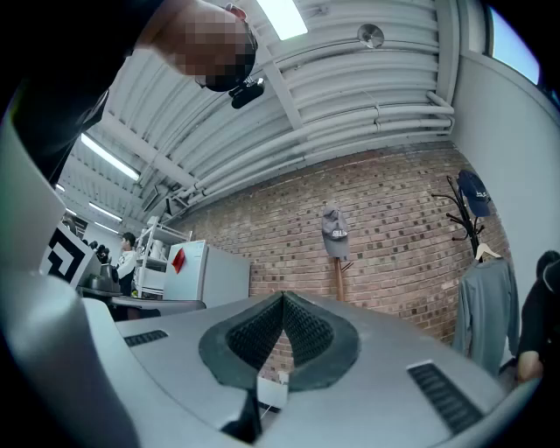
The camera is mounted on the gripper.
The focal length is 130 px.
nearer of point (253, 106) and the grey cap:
grey cap
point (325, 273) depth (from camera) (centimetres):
95.6
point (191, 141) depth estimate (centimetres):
141.0
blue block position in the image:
No blue block visible
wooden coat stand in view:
Yes
